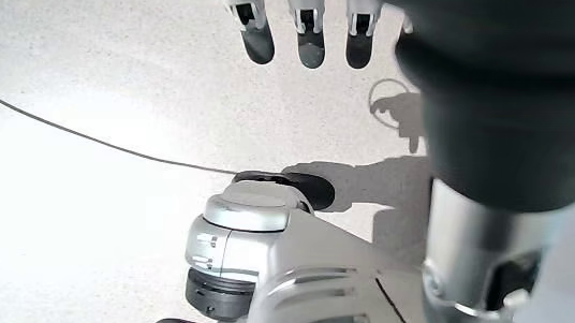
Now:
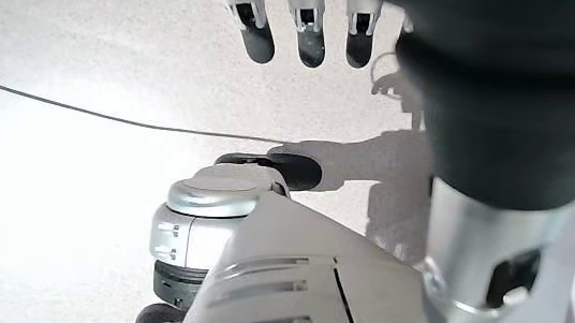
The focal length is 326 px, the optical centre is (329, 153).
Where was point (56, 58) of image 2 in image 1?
[90, 74]
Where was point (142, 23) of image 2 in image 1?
[173, 44]
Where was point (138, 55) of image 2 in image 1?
[168, 74]
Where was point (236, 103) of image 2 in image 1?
[257, 123]
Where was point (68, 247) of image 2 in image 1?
[85, 257]
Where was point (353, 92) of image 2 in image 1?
[368, 117]
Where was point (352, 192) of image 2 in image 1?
[363, 214]
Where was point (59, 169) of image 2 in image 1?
[84, 179]
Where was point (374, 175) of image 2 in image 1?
[383, 198]
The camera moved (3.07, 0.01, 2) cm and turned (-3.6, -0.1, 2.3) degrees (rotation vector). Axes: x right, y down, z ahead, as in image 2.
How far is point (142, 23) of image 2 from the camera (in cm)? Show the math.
In image 1: (173, 44)
Lens distortion: small
Corrected for the turn = (173, 44) rotated by (3.6, 0.1, -2.3) degrees = (165, 27)
Shift in x = 165 − 142 = 23 px
Pixels from centre = 165 − 329 = -164 px
Depth = (focal length × move right − pixels from centre × move ahead) ÷ shift = (326 × 3.07 − (-164) × 2) ÷ 23 = (1000.82 − (-328)) ÷ 23 = 1328.82 ÷ 23 = 57.8 cm
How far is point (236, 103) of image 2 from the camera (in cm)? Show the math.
In image 1: (257, 123)
Lens distortion: small
Corrected for the turn = (257, 123) rotated by (3.6, 0.1, -2.3) degrees = (255, 105)
Shift in x = 255 − 236 = 19 px
Pixels from centre = 255 − 329 = -74 px
Depth = (focal length × move right − pixels from centre × move ahead) ÷ shift = (326 × 3.07 − (-74) × 2) ÷ 19 = (1000.82 − (-148)) ÷ 19 = 1148.82 ÷ 19 = 60.5 cm
